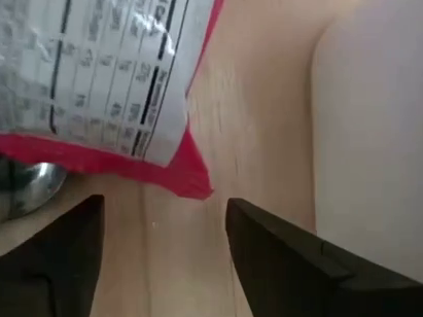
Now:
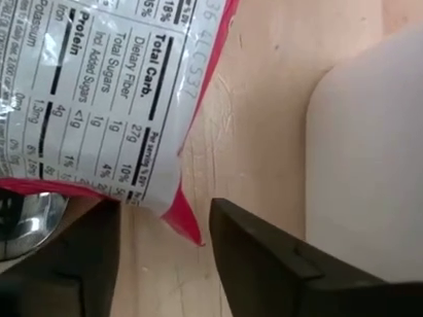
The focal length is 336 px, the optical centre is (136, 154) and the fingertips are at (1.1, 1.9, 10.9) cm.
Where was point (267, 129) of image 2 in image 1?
[273, 87]
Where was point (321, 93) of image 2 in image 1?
[324, 45]
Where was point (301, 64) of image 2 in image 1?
[303, 18]
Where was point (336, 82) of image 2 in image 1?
[337, 32]
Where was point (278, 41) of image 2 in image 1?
out of view
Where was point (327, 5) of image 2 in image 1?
out of view
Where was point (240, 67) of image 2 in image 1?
[243, 21]
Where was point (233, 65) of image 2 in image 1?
[236, 19]
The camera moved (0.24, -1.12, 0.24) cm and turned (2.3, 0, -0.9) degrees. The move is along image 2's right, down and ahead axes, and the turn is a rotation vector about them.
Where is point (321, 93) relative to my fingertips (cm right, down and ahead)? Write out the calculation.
In image 1: (324, 45)
Lens distortion: small
With the camera's turn undone = (324, 45) rotated by (-2.3, 0, 0.9) degrees = (323, 63)
Shift in y = 63 - 93 = -30 px
Pixels from centre = 63 - 154 = -91 px
Depth = (focal length * move down - pixels from centre * move ahead) / shift = (336 * (-1.12) - (-91) * 0.24) / (-30) = (-376.32 - (-21.84)) / (-30) = -354.48 / (-30) = 11.8 cm
Right of the camera = (x - centre x) * depth / focal length = (321 - 136) * 11.8 / 336 = 6.5 cm
Down from the camera = (y - centre y) * depth / focal length = (93 - 154) * 11.8 / 336 = -2.1 cm
Offset = (right, down, depth) - fingertips = (6.5, -2.1, 11.8) - (1.1, 1.9, 10.9) = (5.4, -4.0, 0.9) cm
Would closing now pinch that exact spot? no
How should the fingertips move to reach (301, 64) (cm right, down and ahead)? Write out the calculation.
In image 1: (303, 18)
Lens distortion: small
With the camera's turn undone = (303, 18) rotated by (-2.3, 0, 0.9) degrees = (302, 36)
Shift in y = 36 - 64 = -28 px
Pixels from centre = 36 - 154 = -118 px
Depth = (focal length * move down - pixels from centre * move ahead) / shift = (336 * (-1.12) - (-118) * 0.24) / (-28) = (-376.32 - (-28.32)) / (-28) = -348 / (-28) = 12.4 cm
Right of the camera = (x - centre x) * depth / focal length = (301 - 136) * 12.4 / 336 = 6.1 cm
Down from the camera = (y - centre y) * depth / focal length = (64 - 154) * 12.4 / 336 = -3.3 cm
Offset = (right, down, depth) - fingertips = (6.1, -3.3, 12.4) - (1.1, 1.9, 10.9) = (5.0, -5.2, 1.5) cm
Would closing now pinch that exact spot? no
